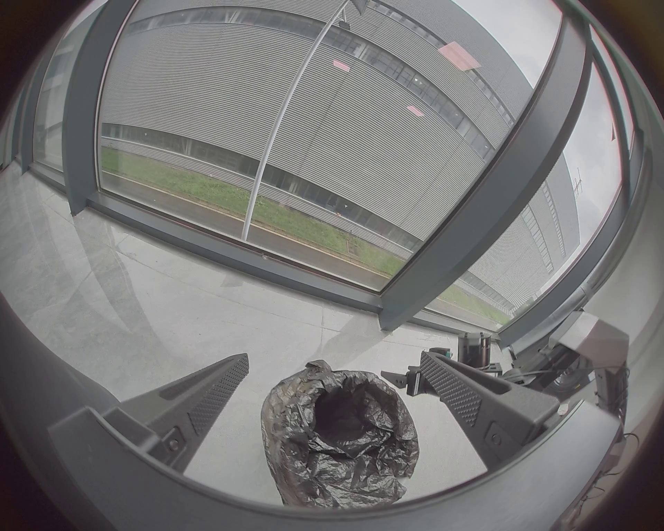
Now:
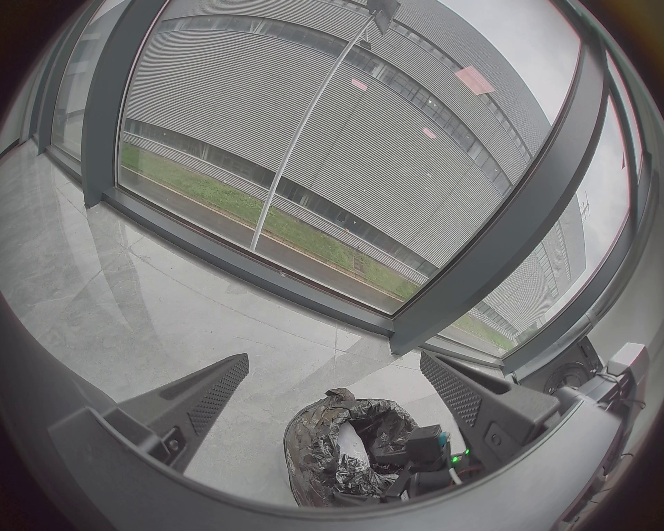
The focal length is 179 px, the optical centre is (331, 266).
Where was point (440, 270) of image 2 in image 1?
[424, 243]
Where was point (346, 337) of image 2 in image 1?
[333, 315]
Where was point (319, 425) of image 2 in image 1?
[293, 397]
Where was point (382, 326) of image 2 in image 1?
[370, 303]
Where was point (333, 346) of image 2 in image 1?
[320, 325]
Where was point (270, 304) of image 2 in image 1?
[254, 287]
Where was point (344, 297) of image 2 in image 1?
[329, 275]
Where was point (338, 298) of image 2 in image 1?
[322, 277]
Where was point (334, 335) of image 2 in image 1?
[320, 313]
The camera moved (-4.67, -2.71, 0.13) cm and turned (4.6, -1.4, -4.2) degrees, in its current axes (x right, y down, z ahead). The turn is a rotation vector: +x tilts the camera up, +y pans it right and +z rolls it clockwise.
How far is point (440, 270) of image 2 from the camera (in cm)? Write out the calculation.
In image 1: (424, 243)
Lens distortion: too large to triangulate
Estimated depth: about 59.0 cm
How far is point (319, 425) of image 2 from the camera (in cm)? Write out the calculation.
In image 1: (293, 397)
Lens distortion: too large to triangulate
Estimated depth: about 19.3 cm
